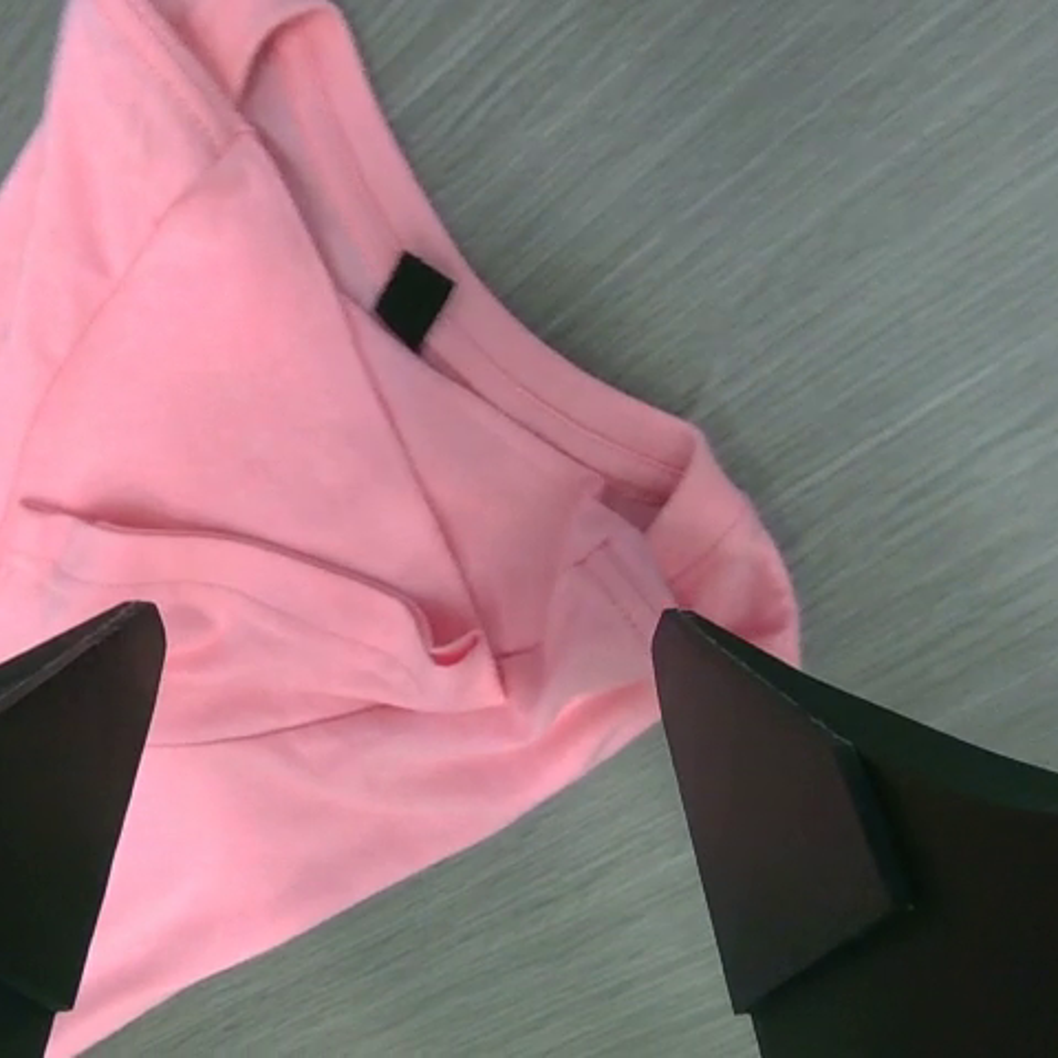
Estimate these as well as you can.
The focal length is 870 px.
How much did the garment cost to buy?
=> The photo doesn't show a price, so I can't tell what it cost.
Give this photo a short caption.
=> Gripper above a rumpled pink shirt
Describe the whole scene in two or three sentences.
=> A crumpled pink garment, which looks like a T-shirt with a small black tag inside its collar, lies on a grey-green surface with fine streaks. Two dark gripper fingers reach in from the lower left and lower right, partly covering the view of the fabric.
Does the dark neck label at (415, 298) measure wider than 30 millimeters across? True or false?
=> False
